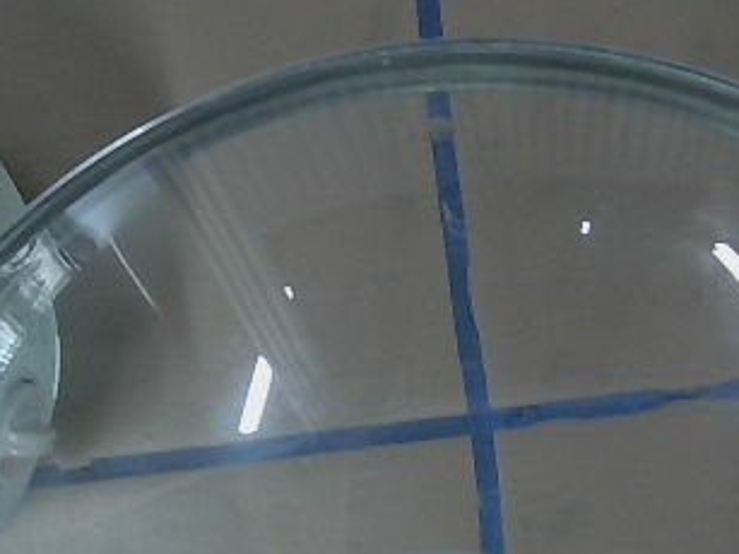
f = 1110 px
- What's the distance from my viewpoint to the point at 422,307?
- The camera is 46.3 centimetres from the point at 422,307.
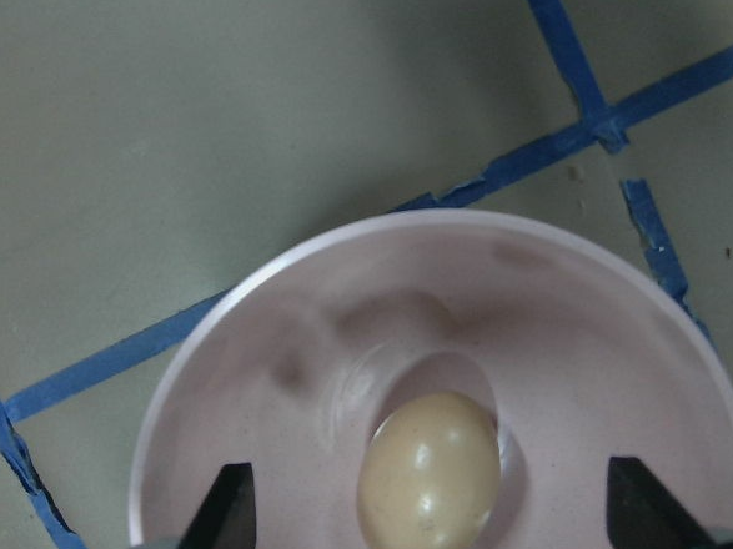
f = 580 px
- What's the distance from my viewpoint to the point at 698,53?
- The camera is 18.7 centimetres from the point at 698,53.
